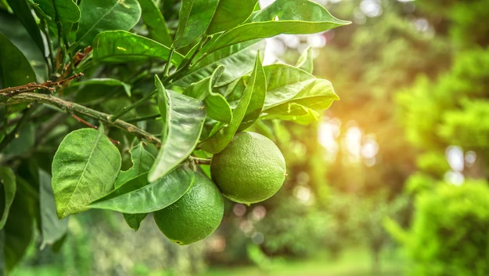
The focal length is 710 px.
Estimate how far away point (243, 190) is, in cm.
59.5
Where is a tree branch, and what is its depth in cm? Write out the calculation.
Pixel: (87, 113)
Edge pixels: (10, 97), (160, 141)
Span in pixels = √((160 − 10)² + (141 − 97)²) = 156 px
Physical span ≈ 13.3 cm
Depth = focal length × physical span / span in pixels = 710 × 13.3 / 156 = 60.5 cm
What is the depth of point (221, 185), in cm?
60.3
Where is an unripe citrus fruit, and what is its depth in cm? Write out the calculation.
Pixel: (249, 168)
Edge pixels: (212, 179), (284, 159)
Span in pixels = √((284 − 212)² + (179 − 159)²) = 75 px
Physical span ≈ 6.3 cm
Depth = focal length × physical span / span in pixels = 710 × 6.3 / 75 = 59.6 cm
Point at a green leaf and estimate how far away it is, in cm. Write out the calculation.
Pixel: (149, 193)
Edge pixels: (91, 207), (194, 179)
Span in pixels = √((194 − 91)² + (207 − 179)²) = 107 px
Physical span ≈ 8.2 cm
Depth = focal length × physical span / span in pixels = 710 × 8.2 / 107 = 54.4 cm
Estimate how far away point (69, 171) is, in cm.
54.4
